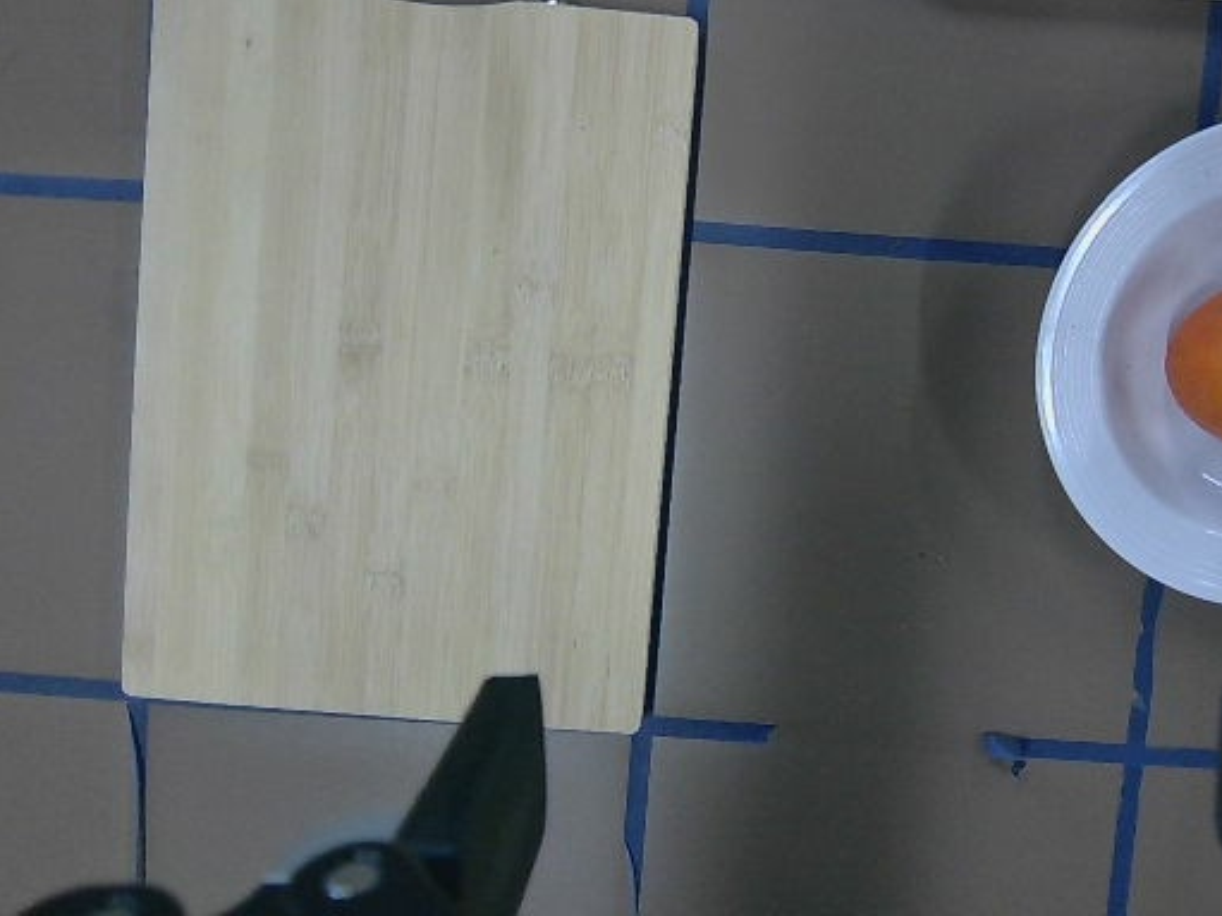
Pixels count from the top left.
Can I get the width of the cutting board seen at <414, 211> (cm)? A rough figure will do. Answer in JSON.
=> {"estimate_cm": 24}
How far is the cutting board seen at <414, 211> from where the picture was taken (cm)? A rough figure will do. Answer in JSON.
=> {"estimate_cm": 50}
